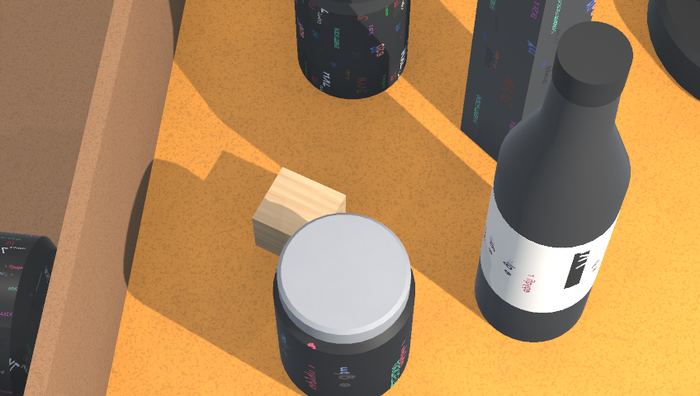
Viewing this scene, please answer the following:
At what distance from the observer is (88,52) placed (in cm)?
84.3

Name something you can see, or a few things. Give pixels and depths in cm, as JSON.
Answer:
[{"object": "bottle", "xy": [557, 191], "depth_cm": 62.7}, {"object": "block", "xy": [292, 209], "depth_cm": 76.1}]

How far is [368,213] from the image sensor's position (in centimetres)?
79.7

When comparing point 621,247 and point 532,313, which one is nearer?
point 532,313

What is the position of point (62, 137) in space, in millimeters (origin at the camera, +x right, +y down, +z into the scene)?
(-162, -34, 816)

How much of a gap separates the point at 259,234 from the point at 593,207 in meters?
0.21

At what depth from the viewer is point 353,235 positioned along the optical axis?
683mm

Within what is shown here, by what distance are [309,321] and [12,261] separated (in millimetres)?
147

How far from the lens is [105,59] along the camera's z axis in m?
0.70

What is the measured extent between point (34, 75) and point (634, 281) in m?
0.36

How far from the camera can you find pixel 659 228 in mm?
793

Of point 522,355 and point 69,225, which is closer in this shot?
point 69,225

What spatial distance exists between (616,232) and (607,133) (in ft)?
0.64

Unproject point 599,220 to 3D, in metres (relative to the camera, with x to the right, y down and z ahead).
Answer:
(0.111, 0.010, 0.643)

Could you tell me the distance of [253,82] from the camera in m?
0.84

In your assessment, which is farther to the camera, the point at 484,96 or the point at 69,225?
the point at 484,96

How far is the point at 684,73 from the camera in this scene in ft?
2.69

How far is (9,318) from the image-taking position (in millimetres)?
676
